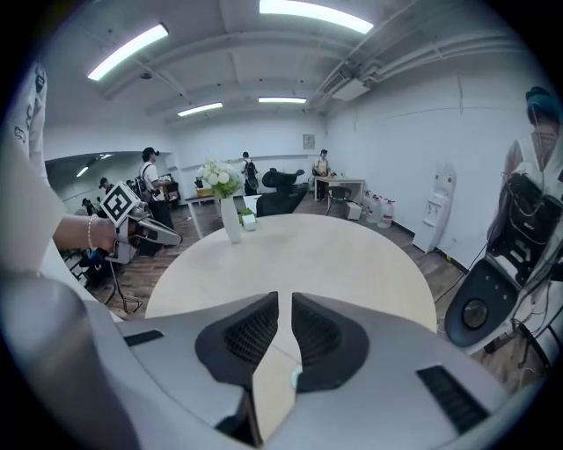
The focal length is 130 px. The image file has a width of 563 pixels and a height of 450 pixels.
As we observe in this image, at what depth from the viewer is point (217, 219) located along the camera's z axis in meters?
3.243

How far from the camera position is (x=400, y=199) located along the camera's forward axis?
208.6 centimetres

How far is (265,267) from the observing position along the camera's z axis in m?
0.454

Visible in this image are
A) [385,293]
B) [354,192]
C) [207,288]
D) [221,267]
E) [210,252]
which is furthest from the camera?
[354,192]

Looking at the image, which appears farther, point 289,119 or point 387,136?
point 289,119

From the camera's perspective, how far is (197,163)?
435.1cm

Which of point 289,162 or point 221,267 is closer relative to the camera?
point 221,267

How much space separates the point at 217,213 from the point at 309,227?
3.577 metres

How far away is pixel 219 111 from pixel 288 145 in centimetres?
279.9

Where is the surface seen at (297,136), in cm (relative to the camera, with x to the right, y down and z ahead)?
(50.0, -353.8, 448.7)

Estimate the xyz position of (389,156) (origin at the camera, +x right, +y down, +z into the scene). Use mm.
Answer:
(2156, -1515, 2134)

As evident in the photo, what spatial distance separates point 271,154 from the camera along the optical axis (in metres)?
4.678

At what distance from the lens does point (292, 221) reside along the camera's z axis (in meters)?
0.797

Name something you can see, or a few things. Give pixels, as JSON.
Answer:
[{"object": "tape measure", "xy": [295, 378]}]

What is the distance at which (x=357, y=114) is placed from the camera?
8.718 ft

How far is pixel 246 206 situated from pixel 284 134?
4431mm

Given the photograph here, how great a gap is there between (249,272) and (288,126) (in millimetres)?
5541

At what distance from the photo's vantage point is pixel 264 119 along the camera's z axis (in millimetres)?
4020
